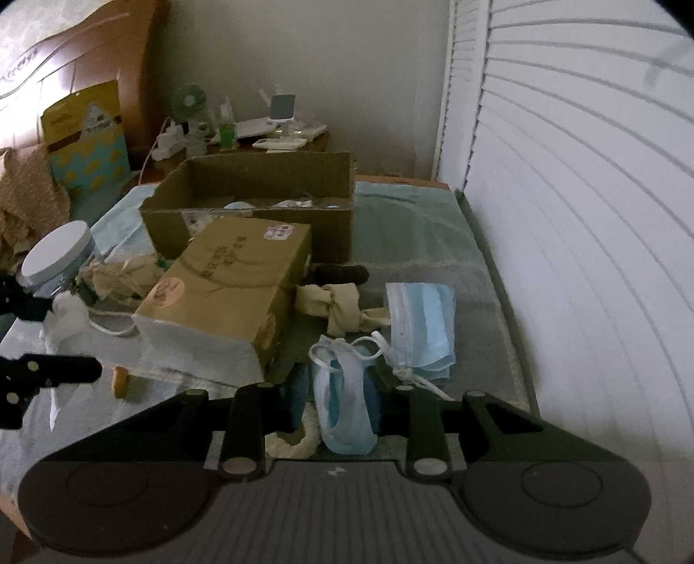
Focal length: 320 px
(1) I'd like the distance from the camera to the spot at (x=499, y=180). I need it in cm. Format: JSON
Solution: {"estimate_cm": 32.8}
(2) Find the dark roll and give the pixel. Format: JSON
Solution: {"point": [341, 273]}
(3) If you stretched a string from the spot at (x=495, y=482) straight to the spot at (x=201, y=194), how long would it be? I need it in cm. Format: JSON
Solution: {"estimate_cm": 45.2}
